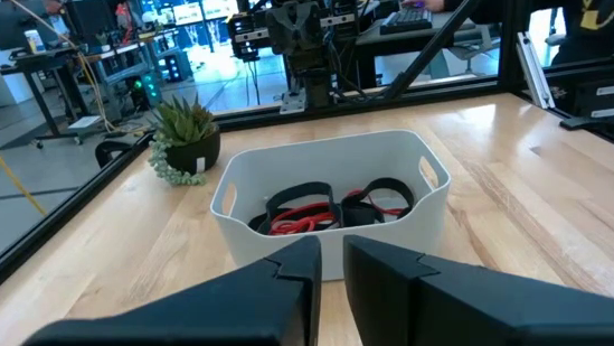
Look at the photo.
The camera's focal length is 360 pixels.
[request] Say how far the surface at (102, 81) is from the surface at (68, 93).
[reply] About 0.35 m
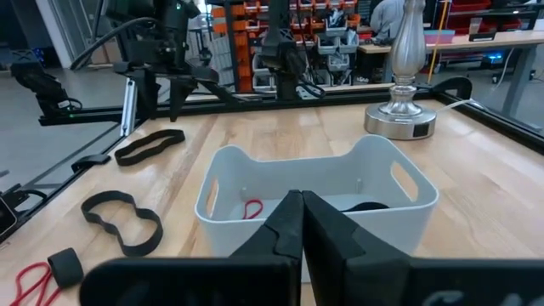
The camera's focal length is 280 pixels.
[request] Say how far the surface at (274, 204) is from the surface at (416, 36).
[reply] About 0.34 m
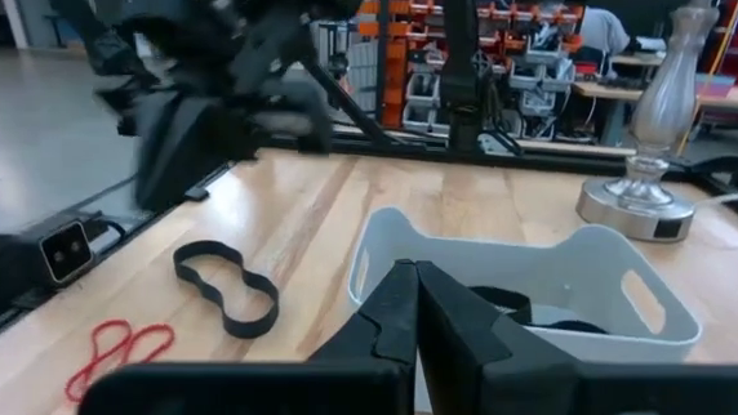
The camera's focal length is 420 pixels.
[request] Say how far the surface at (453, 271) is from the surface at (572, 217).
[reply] About 0.24 m
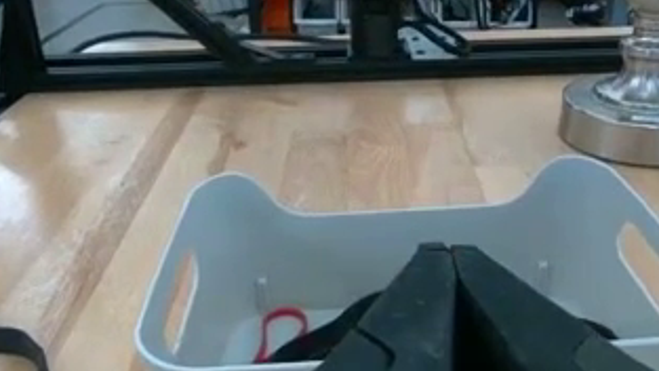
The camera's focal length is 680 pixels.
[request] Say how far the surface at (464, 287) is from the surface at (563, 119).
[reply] About 0.45 m
